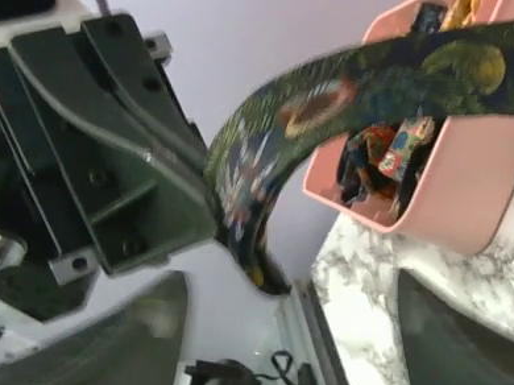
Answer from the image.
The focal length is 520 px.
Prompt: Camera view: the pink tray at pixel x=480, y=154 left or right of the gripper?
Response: Right.

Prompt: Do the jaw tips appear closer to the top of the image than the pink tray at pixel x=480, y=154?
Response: No.

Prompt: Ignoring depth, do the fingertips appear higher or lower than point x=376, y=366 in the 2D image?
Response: Higher.

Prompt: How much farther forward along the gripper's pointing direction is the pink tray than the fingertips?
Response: About 7.9 inches.

